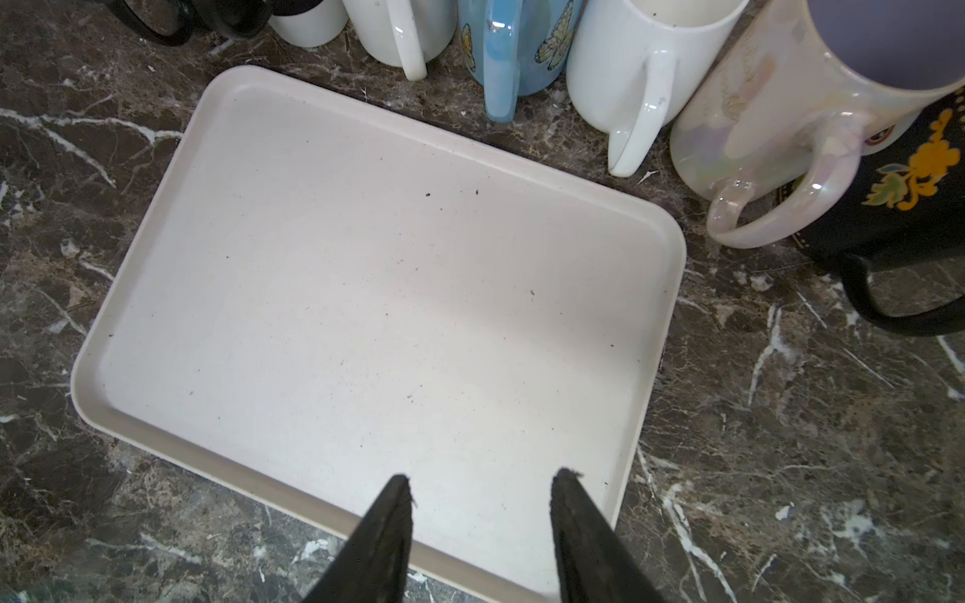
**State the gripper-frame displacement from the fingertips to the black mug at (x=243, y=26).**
16.0 centimeters left, 14.0 centimeters up, 22.3 centimeters forward

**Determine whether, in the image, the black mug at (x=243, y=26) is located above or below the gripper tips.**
above

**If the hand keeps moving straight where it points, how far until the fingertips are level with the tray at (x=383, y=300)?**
~16.0 centimeters

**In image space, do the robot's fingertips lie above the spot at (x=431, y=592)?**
yes

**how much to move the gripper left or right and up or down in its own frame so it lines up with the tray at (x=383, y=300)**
7.0 centimeters left, 2.5 centimeters down

